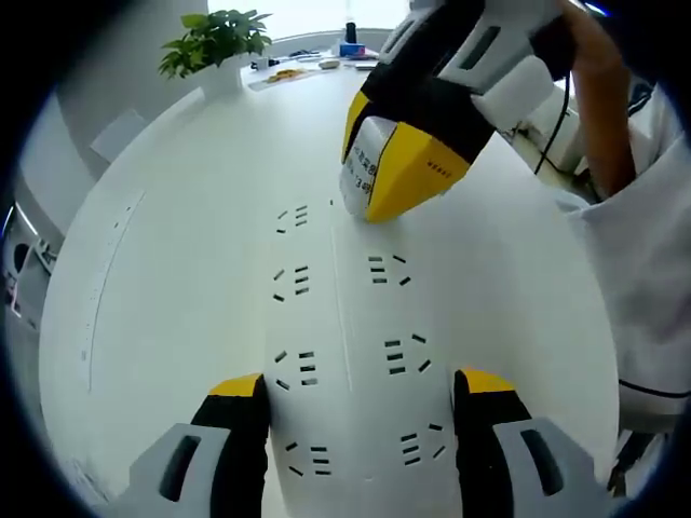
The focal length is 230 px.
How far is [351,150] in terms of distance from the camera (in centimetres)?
10.2

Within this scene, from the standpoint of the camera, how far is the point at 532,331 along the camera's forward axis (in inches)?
4.86

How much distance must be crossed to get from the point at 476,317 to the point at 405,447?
93 mm

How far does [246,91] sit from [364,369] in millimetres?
706

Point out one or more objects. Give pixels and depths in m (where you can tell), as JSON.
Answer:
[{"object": "potted plant", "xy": [216, 43]}, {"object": "charger", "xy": [365, 157], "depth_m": 0.093}, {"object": "white power strip", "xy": [343, 324], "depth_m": 0.102}]

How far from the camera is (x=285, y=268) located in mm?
121

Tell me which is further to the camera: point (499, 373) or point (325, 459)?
point (499, 373)

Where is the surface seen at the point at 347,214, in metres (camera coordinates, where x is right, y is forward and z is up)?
(-0.005, 0.132, 0.032)

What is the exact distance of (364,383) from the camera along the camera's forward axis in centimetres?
8.9

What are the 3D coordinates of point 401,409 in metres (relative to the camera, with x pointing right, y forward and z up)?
(0.020, 0.084, -0.060)

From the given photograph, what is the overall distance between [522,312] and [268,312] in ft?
0.548

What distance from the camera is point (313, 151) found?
0.735 feet

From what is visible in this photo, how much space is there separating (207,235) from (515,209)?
0.954ft

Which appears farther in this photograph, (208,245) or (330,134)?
(330,134)

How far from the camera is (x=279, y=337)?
0.103 metres

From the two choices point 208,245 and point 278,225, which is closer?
point 278,225

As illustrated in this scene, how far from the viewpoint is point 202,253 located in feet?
0.529

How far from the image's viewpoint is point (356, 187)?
104 mm
